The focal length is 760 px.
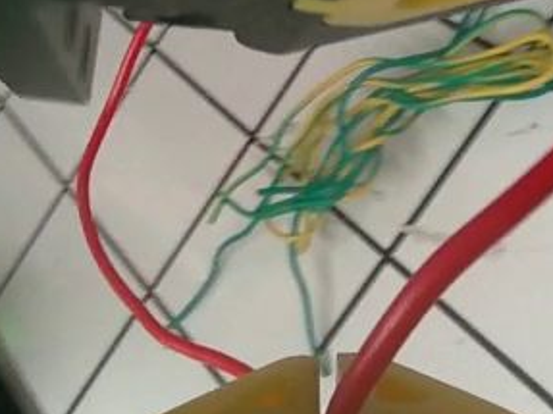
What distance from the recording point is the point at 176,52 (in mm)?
433

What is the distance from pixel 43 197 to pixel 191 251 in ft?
0.43

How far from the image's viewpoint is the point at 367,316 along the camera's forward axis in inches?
13.25

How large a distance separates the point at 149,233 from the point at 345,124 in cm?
14.0

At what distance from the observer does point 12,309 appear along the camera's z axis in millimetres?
478

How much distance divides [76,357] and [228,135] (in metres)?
0.15

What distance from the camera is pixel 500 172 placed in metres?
0.31

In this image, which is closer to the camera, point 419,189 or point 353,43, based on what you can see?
point 419,189

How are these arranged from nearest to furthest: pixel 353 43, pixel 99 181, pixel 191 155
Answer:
1. pixel 353 43
2. pixel 191 155
3. pixel 99 181

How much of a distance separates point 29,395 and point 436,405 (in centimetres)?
41.8

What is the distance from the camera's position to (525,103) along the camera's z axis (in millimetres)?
308

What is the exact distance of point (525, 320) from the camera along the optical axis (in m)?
0.30

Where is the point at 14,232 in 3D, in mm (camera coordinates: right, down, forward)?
(-164, 15, 491)

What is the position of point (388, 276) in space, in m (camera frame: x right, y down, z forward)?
(0.049, 0.029, 0.334)

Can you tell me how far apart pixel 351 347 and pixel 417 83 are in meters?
0.12

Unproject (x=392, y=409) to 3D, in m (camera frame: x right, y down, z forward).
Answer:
(0.012, 0.020, 0.079)

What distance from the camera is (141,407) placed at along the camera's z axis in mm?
404

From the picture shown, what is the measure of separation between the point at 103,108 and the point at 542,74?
0.25 metres

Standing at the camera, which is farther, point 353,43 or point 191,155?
point 191,155

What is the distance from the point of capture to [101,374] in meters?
0.42

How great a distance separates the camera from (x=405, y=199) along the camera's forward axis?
1.096 ft

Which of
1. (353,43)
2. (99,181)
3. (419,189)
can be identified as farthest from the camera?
(99,181)
